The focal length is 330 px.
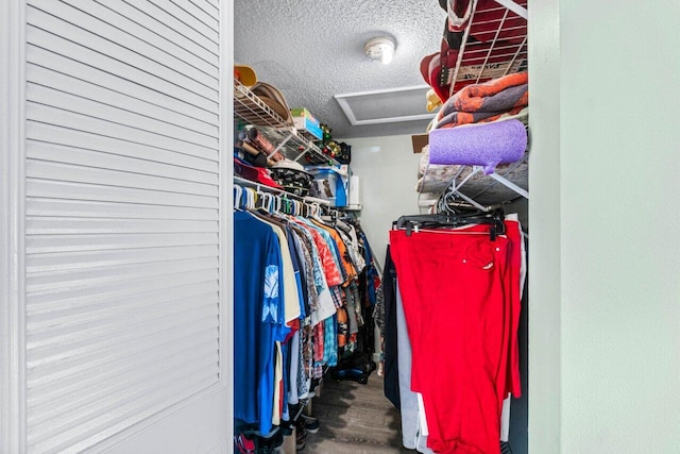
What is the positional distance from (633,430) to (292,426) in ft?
5.24

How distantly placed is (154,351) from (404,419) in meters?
0.99

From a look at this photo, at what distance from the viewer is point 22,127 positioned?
48 centimetres

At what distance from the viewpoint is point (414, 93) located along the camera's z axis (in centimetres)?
220

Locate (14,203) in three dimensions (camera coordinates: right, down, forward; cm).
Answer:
(-47, -3, 47)

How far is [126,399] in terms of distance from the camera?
0.62m

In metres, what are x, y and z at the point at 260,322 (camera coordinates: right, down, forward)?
(-0.33, 0.40, 1.36)

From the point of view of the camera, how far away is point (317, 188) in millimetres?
2652

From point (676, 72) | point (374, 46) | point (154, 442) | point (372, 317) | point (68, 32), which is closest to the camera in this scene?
point (676, 72)

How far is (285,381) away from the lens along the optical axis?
150 centimetres

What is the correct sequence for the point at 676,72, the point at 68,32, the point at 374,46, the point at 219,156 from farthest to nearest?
the point at 374,46 → the point at 219,156 → the point at 68,32 → the point at 676,72

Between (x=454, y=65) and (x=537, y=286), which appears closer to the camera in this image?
(x=537, y=286)

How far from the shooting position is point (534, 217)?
23.7 inches

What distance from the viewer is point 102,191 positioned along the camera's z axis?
585 mm

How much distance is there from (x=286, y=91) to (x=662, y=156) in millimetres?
2033

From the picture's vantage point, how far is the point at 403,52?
1.70 metres

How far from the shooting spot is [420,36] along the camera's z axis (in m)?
1.57

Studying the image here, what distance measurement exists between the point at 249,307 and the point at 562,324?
45.6 inches

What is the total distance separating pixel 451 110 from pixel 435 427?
109 centimetres

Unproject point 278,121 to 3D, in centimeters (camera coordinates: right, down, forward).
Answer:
(-34, -59, 181)

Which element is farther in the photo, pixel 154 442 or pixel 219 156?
pixel 219 156

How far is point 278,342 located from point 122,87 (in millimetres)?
1072

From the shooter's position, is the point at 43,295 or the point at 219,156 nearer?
the point at 43,295
